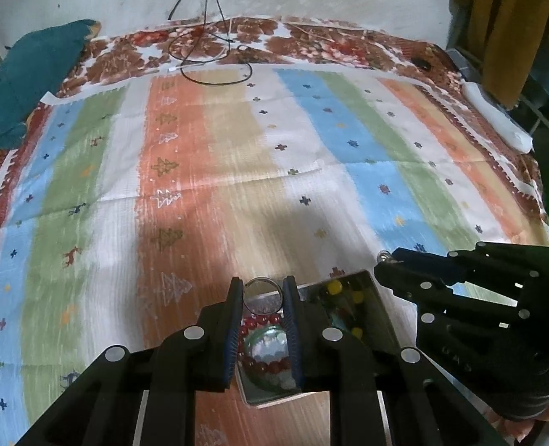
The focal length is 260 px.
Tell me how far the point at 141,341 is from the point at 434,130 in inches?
29.47

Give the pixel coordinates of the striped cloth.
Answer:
[216,164]

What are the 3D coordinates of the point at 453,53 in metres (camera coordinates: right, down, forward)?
(0.920, -0.853, 0.857)

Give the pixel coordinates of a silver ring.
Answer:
(262, 280)

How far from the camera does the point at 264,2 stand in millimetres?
706

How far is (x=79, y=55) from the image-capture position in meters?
0.546

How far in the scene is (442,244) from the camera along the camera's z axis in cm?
34.4

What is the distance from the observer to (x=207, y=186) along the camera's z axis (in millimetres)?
351

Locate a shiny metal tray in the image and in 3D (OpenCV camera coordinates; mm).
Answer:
(368, 282), at (92, 57, 234)

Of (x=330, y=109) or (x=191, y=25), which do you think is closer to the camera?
(x=330, y=109)

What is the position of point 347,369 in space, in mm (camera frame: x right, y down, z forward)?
(21, 41, 62)

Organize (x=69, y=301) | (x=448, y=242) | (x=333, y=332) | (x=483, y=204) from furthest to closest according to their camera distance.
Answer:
1. (x=483, y=204)
2. (x=448, y=242)
3. (x=69, y=301)
4. (x=333, y=332)

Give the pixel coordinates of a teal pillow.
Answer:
(18, 88)

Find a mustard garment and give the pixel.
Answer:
(509,17)

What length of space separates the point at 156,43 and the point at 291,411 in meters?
0.957

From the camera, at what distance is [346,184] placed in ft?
1.258

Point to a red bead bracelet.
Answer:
[261, 322]

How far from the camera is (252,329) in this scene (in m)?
0.248

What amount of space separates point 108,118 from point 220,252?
0.396 metres

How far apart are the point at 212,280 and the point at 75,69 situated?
829mm

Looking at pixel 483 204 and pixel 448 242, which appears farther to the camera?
pixel 483 204

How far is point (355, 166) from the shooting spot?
41.0 cm

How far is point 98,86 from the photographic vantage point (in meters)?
0.503
